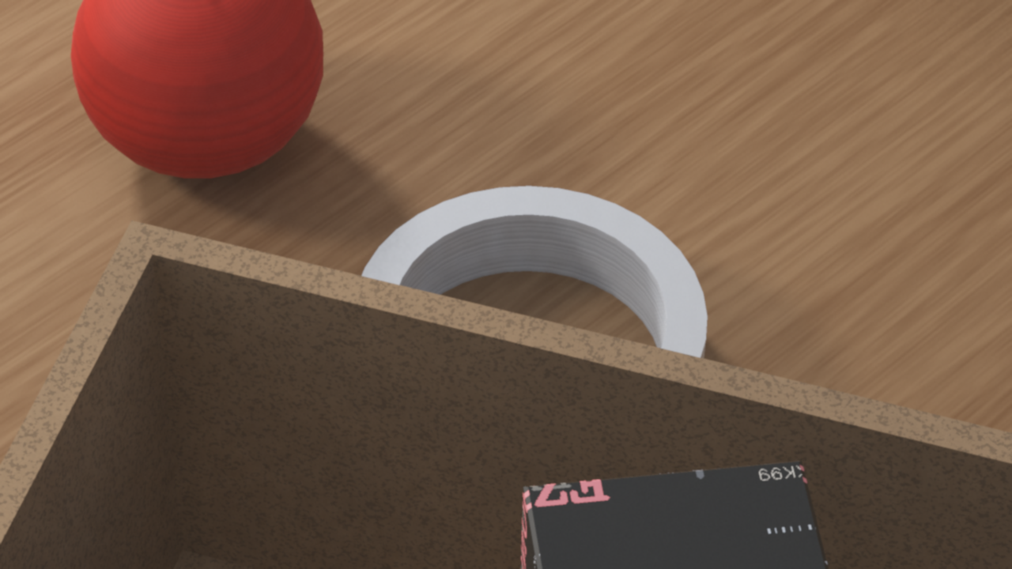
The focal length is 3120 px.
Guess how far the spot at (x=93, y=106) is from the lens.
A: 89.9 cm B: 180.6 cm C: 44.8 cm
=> A
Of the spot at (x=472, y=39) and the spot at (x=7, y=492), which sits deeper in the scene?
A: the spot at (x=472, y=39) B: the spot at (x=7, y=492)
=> A
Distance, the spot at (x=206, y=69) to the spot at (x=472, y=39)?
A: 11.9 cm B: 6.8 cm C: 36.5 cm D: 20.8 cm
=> A
